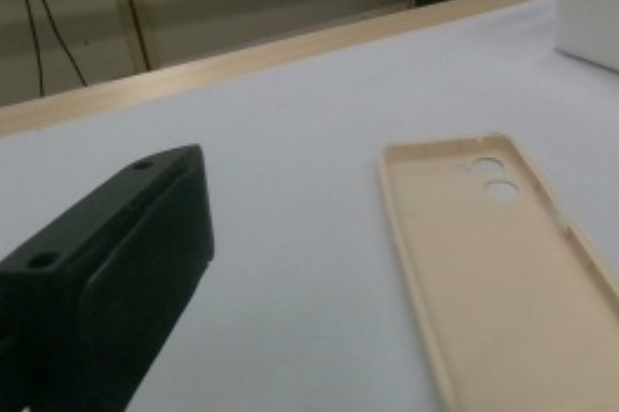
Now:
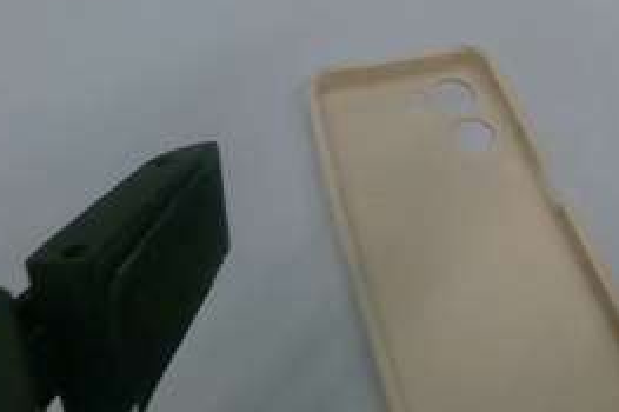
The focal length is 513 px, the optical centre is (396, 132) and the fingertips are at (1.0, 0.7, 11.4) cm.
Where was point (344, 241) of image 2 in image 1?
[402, 257]
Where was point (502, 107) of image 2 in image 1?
[524, 172]
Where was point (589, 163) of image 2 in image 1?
[597, 208]
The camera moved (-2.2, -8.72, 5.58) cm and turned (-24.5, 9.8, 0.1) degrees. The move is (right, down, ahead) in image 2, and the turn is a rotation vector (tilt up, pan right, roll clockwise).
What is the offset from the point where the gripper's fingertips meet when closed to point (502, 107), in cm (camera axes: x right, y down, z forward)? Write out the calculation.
In image 1: (524, 172)
Lens distortion: small
With the camera's turn undone = (524, 172) rotated by (24.5, -9.8, -0.1) degrees = (437, -54)
Parallax in y = -54 - 107 = -161 px
Pixels from centre = -54 - 132 = -186 px
Depth = (focal length × move down - pixels from centre × move ahead) / parallax = (513 × (-8.72) - (-186) × 5.58) / (-161) = (-4473.36 - (-1037.88)) / (-161) = -3435.48 / (-161) = 21.3 cm
Right of the camera = (x - centre x) × depth / focal length = (502 - 396) × 21.3 / 513 = 4.4 cm
Down from the camera = (y - centre y) × depth / focal length = (107 - 132) × 21.3 / 513 = -1.0 cm
From the fingertips = (right, down, depth) - fingertips = (4.4, -1.0, 21.3) - (1.0, 0.7, 11.4) = (3.4, -1.7, 9.9) cm
Is that point where the fingertips would close? no
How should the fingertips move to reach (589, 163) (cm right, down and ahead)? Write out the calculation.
In image 1: (597, 208)
Lens distortion: small
With the camera's turn undone = (597, 208) rotated by (24.5, -9.8, -0.1) degrees = (504, -15)
Parallax in y = -15 - 163 = -178 px
Pixels from centre = -15 - 132 = -147 px
Depth = (focal length × move down - pixels from centre × move ahead) / parallax = (513 × (-8.72) - (-147) × 5.58) / (-178) = (-4473.36 - (-820.26)) / (-178) = -3653.1 / (-178) = 20.5 cm
Right of the camera = (x - centre x) × depth / focal length = (589 - 396) × 20.5 / 513 = 7.7 cm
Down from the camera = (y - centre y) × depth / focal length = (163 - 132) × 20.5 / 513 = 1.2 cm
From the fingertips = (right, down, depth) - fingertips = (7.7, 1.2, 20.5) - (1.0, 0.7, 11.4) = (6.7, 0.5, 9.1) cm
Is that point where the fingertips would close? no
